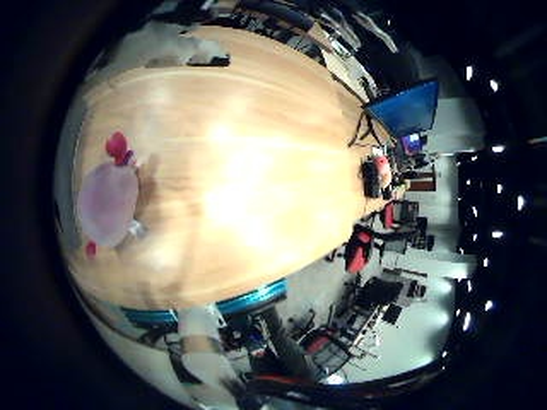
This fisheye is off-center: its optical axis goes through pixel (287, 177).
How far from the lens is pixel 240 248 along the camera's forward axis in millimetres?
226

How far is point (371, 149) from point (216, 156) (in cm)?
87.2

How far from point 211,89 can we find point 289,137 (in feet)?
0.672

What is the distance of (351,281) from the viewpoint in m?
1.854

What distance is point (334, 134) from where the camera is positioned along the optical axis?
39.9 cm

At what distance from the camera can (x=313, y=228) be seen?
334mm

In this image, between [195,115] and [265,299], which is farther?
[265,299]

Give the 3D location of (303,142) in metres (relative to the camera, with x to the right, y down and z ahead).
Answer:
(0.046, -0.118, 0.319)

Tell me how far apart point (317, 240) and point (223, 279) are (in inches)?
10.06

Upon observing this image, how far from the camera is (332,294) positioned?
5.086ft

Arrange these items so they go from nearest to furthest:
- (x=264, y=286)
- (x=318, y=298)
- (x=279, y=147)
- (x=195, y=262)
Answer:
(x=195, y=262) < (x=279, y=147) < (x=264, y=286) < (x=318, y=298)

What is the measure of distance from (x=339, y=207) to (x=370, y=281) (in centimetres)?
231.6

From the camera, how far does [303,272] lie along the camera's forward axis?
47.96 inches

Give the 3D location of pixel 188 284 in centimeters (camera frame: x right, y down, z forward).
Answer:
(-18.1, 18.1, 16.2)

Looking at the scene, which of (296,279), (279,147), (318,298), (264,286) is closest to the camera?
(279,147)

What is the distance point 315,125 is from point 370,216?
228.7 centimetres

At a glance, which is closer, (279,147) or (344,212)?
(279,147)

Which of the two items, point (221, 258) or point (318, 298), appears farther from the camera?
point (318, 298)

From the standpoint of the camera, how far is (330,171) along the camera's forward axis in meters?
0.378

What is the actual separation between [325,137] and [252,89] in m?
0.249

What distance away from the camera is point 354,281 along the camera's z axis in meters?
1.940

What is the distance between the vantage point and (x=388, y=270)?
2.894 meters

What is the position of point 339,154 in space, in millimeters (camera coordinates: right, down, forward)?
(183, -114, 410)
